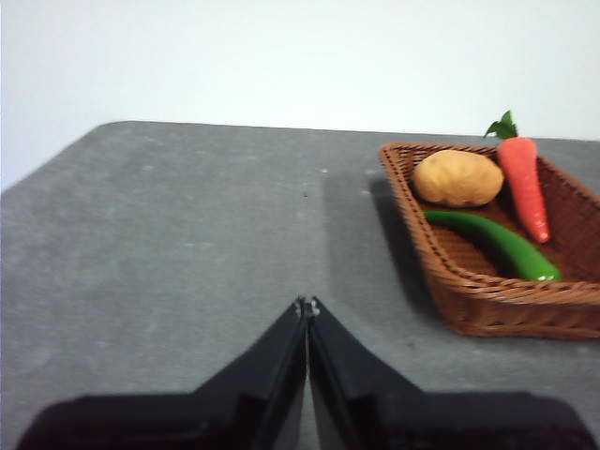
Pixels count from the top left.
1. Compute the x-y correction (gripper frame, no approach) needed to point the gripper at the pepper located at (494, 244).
The sideways and vertical offset from the gripper's axis to the pepper located at (494, 244) is 16.2 cm to the right and 7.3 cm down.
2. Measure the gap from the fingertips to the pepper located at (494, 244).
Something like 28.8 cm.
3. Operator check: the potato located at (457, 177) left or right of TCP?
Right!
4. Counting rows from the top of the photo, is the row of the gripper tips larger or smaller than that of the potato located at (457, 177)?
The row number is larger for the gripper tips.
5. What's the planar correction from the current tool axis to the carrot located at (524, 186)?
It's 22.7 cm to the right and 4.6 cm down.
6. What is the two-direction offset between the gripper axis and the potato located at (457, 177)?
The sideways and vertical offset from the gripper's axis to the potato located at (457, 177) is 15.8 cm to the right and 3.8 cm down.
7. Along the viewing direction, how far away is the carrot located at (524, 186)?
Roughly 44.8 cm from the viewpoint.
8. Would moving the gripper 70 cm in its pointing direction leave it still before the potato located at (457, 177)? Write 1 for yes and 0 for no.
0
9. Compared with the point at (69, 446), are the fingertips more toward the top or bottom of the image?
The fingertips are closer to the top edge than the point at (69, 446).
